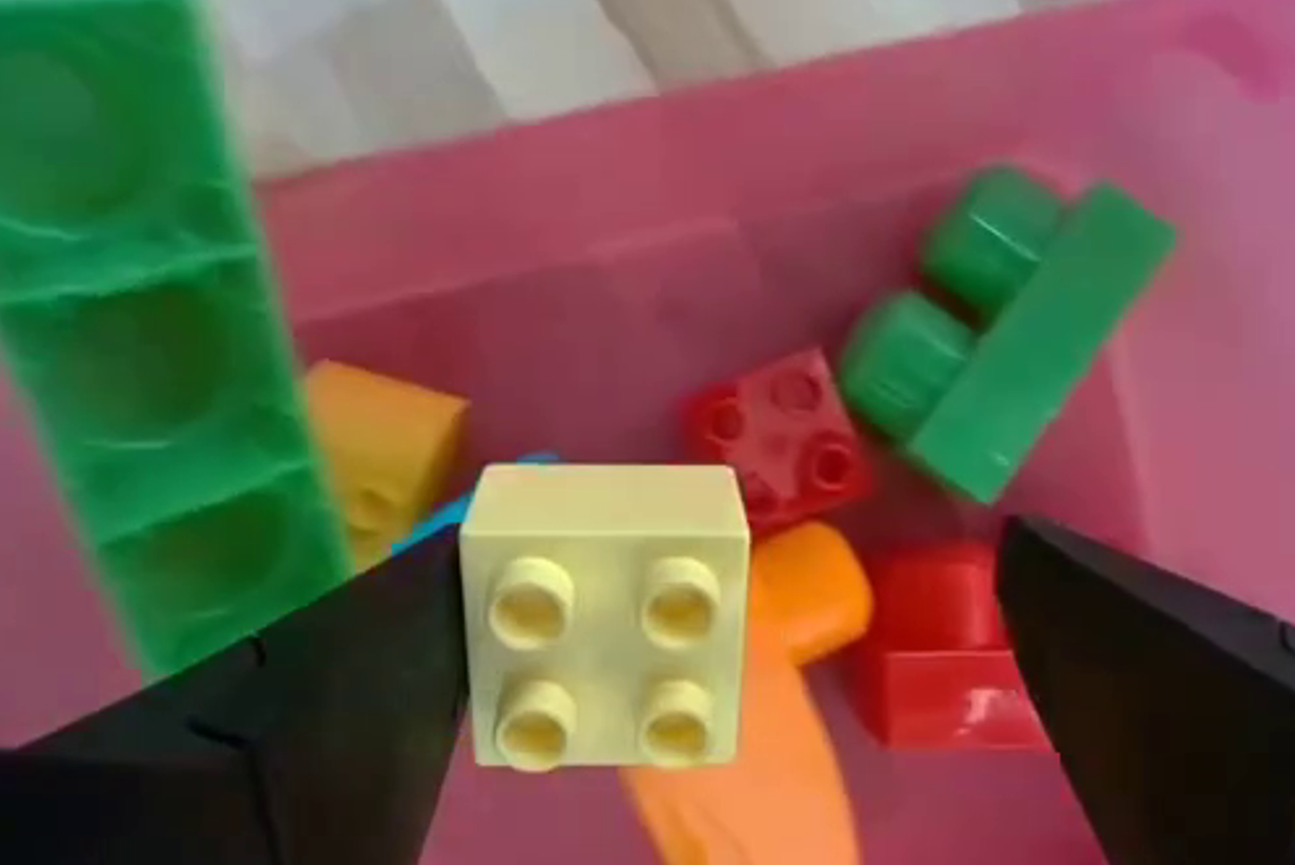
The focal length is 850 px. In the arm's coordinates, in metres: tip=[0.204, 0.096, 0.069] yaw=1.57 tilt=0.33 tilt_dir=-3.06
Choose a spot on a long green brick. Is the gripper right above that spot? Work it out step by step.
Long green brick: at (113, 351)
Spot straight below the gripper: (760, 564)
Offset right in the image: about -0.086 m
Offset up in the image: about 0.028 m
Image right, in the arm's axes = (cos(yaw), sin(yaw)) = (cos(1.57), sin(1.57)) = (0.001, 1.000)
Image up, in the arm's axes = (-sin(yaw), cos(yaw)) = (-1.000, 0.001)
Move = offset right * image right + offset up * image up = -0.086 * (0.001, 1.000) + 0.028 * (-1.000, 0.001) = (-0.028, -0.086) m
Goal = tip + move = (0.204, 0.096) + (-0.028, -0.086) = (0.176, 0.010) m
Distance to move = sqrt((-0.028)^2 + (-0.086)^2) = 0.090 m
Lined up (within 0.02 m)? 0.090 >= 0.02, so no
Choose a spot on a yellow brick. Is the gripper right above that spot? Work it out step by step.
Yellow brick: at (609, 615)
Spot straight below the gripper: (760, 564)
Offset right in the image: about -0.018 m
Offset up in the image: about -0.004 m
Image right, in the arm's axes = (cos(yaw), sin(yaw)) = (cos(1.57), sin(1.57)) = (0.001, 1.000)
Image up, in the arm's axes = (-sin(yaw), cos(yaw)) = (-1.000, 0.001)
Move = offset right * image right + offset up * image up = -0.018 * (0.001, 1.000) + (-0.004) * (-1.000, 0.001) = (0.004, -0.018) m
Goal = tip + move = (0.204, 0.096) + (0.004, -0.018) = (0.208, 0.078) m
Distance to move = sqrt(0.004^2 + (-0.018)^2) = 0.018 m
Lined up (within 0.02 m)? 0.018 < 0.02, so yes
